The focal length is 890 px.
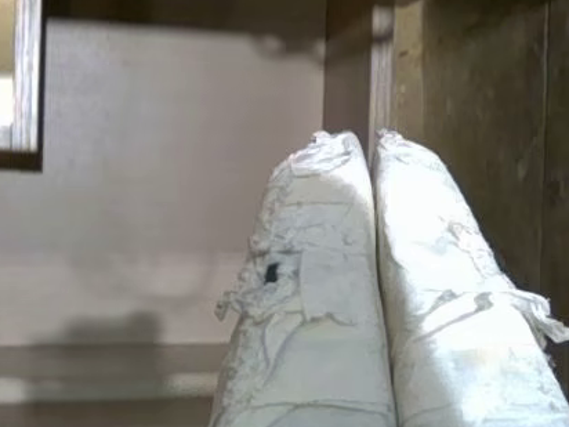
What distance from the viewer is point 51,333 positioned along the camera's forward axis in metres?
0.61

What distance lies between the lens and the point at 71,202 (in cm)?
60.8

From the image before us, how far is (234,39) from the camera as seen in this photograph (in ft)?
2.04

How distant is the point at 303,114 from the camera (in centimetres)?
64.0

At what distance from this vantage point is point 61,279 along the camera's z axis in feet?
2.00

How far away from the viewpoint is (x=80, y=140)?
23.86 inches

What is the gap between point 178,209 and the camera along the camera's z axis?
0.62 meters

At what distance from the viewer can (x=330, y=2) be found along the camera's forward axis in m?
0.63
